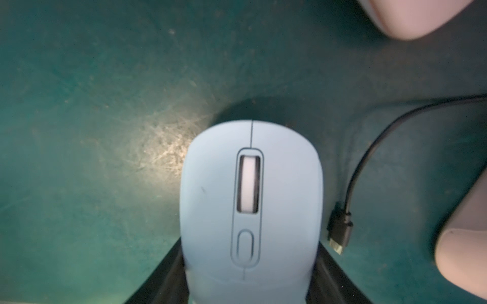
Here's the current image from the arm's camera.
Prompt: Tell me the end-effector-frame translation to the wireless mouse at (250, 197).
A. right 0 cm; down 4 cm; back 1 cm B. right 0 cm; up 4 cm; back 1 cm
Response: B

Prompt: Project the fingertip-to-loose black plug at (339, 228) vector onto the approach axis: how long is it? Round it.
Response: 1 cm.

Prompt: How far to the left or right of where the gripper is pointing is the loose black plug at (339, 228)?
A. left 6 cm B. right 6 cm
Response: B

